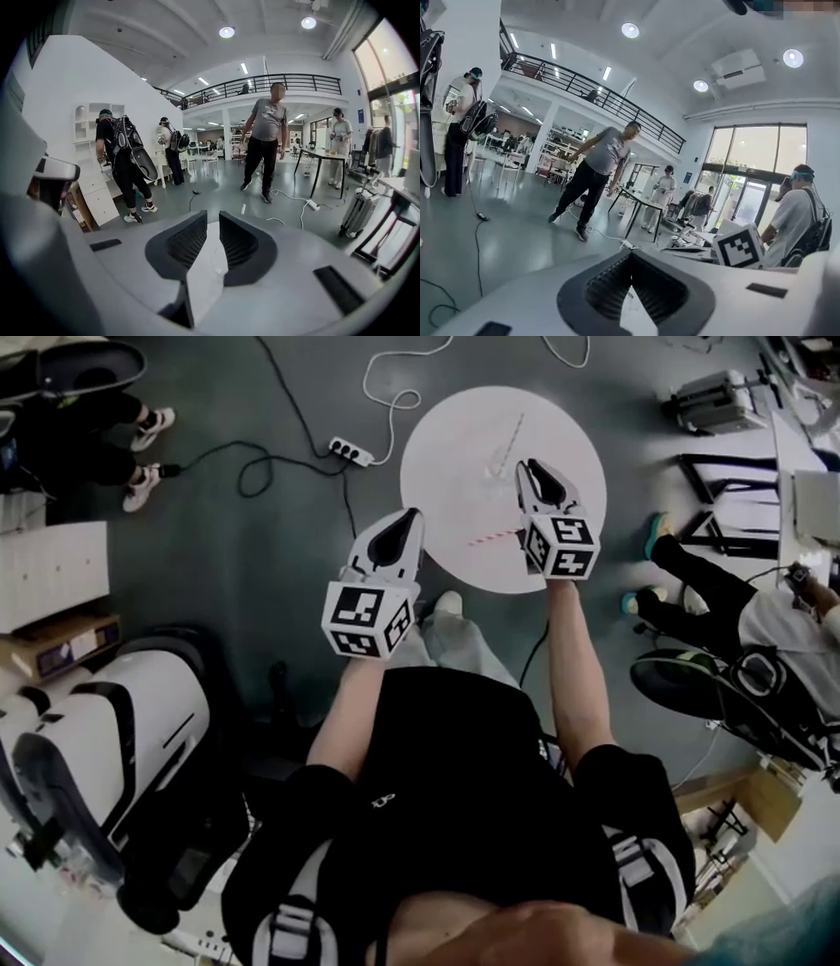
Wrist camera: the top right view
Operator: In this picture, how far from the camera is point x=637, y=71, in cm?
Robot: The z-distance from the camera to point x=637, y=71 is 515.8 centimeters.
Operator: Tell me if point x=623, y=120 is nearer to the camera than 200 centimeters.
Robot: No.
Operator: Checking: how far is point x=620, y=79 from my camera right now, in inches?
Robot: From the viewpoint of this photo, point x=620, y=79 is 252.9 inches away.
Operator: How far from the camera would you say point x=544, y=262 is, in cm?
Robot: Measured from the camera, point x=544, y=262 is 94.7 centimeters away.
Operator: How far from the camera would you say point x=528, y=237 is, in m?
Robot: The depth of point x=528, y=237 is 1.165 meters.
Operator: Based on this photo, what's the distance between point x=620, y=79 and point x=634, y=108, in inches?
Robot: The real-world distance between point x=620, y=79 and point x=634, y=108 is approximately 99.2 inches.
